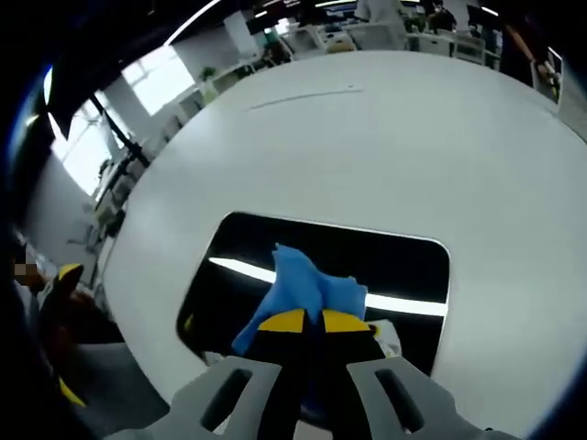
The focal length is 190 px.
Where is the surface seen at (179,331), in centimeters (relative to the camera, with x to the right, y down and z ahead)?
(-13.2, 11.3, 15.1)

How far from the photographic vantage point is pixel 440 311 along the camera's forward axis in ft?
0.32

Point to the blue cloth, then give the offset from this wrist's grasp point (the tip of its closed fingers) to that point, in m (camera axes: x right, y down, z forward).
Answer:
[307,284], offset (-0.009, -0.019, -0.013)

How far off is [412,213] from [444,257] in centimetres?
4.9

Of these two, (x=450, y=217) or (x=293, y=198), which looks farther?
(x=293, y=198)

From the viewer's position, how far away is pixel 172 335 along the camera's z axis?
156mm

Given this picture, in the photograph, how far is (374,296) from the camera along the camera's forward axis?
0.400 ft

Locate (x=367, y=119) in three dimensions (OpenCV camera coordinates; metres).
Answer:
(0.093, -0.153, 0.242)

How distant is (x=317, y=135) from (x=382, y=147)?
0.313ft

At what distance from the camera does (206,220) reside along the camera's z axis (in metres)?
0.23

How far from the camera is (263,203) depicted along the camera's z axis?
21.1 centimetres

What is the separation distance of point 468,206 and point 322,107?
0.28 m

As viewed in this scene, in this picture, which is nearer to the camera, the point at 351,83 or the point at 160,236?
the point at 160,236

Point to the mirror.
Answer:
(248, 247)

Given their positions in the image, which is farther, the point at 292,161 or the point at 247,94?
the point at 247,94

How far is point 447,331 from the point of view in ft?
0.31

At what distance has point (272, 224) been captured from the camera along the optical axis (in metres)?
0.18

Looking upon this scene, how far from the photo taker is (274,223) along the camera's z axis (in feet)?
0.60

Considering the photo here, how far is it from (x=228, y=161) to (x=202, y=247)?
0.16 meters
